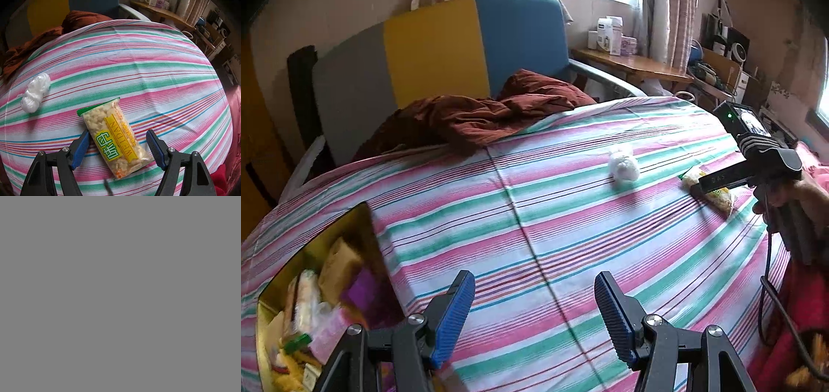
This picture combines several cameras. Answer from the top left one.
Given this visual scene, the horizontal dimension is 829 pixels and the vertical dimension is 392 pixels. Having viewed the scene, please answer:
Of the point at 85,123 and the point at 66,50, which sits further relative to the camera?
the point at 66,50

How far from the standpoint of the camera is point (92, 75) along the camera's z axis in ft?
0.487

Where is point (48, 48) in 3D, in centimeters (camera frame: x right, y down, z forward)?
(-20.2, -16.4, 16.9)

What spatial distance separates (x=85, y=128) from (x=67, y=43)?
21.9cm

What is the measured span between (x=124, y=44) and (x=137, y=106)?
0.489 feet

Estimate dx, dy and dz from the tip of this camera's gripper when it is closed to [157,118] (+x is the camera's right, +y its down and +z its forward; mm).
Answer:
(59, -17, 3)

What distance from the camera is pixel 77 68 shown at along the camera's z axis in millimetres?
152

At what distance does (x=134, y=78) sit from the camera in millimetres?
151

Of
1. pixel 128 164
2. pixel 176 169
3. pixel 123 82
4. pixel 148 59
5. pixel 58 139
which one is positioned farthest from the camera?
pixel 148 59

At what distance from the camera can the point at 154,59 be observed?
17.1 centimetres

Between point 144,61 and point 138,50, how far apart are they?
34 millimetres

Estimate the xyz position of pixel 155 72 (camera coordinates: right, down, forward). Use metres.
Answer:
(0.070, -0.062, 0.159)

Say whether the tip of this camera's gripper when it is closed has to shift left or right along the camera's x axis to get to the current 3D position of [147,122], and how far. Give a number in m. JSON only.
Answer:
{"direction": "right", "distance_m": 0.041}

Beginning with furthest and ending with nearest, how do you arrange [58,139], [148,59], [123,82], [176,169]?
[148,59] → [123,82] → [58,139] → [176,169]

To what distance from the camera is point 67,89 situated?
0.138 metres

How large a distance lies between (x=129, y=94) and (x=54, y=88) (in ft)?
0.439

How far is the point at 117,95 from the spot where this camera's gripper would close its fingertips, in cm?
5.2

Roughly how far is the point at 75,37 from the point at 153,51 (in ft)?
0.686

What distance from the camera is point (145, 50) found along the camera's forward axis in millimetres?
178

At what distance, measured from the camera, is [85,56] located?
0.532 ft

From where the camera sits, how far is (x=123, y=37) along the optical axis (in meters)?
0.189

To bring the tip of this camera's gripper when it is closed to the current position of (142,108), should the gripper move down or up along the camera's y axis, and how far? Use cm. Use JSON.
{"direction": "up", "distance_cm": 3.2}

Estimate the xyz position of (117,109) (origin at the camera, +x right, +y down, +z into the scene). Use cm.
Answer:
(-0.1, 0.5, 11.3)

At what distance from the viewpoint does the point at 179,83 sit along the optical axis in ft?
0.514

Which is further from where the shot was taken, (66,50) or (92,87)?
(66,50)

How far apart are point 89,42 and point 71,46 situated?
47 mm

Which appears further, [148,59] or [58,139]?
[148,59]
